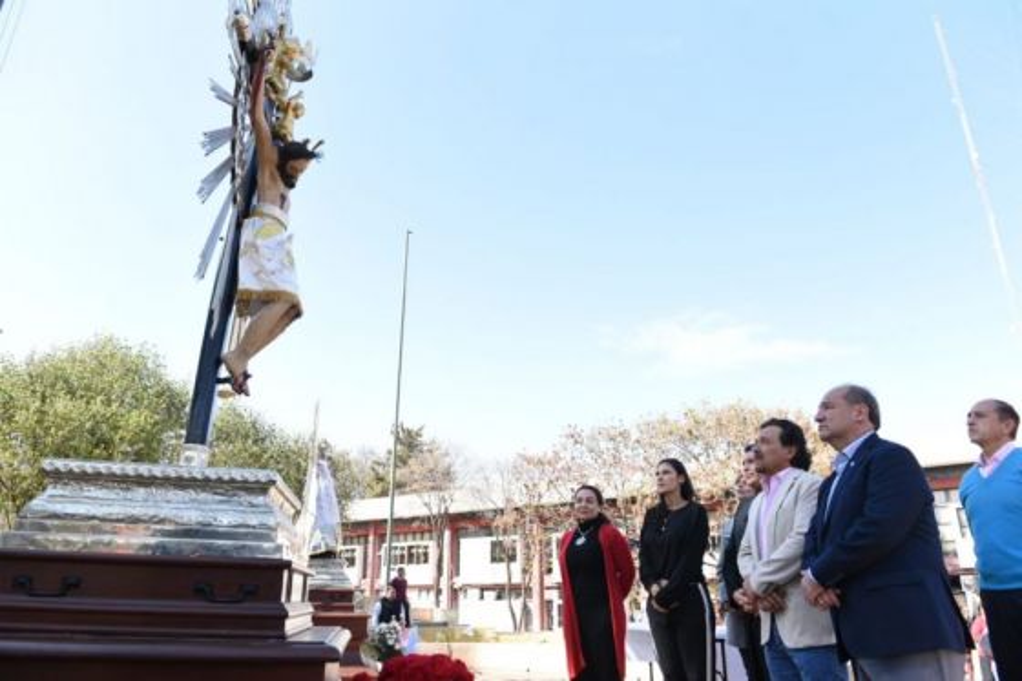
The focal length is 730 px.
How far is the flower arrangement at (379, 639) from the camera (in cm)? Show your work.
Endpoints: (360, 648), (403, 648)
Actual size ~ 26.2 cm
Apparent size = 403 - 360 = 43 px
Distance from the camera = focal length * actual size / apparent size = 730 * 26.2 / 43 = 444.8 cm
